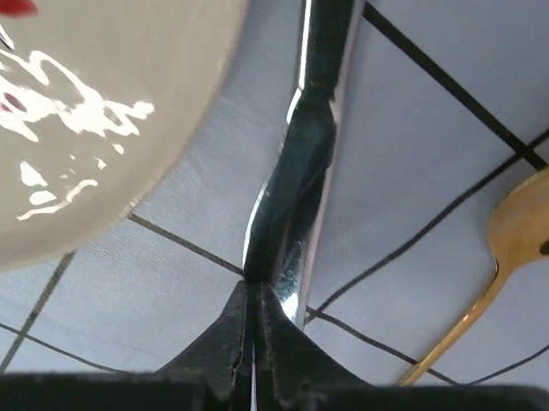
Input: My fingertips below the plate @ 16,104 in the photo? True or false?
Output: true
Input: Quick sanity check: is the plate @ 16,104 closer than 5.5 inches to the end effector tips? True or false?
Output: true
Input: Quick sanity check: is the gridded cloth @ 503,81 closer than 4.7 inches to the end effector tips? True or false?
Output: true
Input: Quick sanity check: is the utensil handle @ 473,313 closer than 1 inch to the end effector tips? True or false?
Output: false
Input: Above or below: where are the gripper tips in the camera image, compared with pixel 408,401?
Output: above
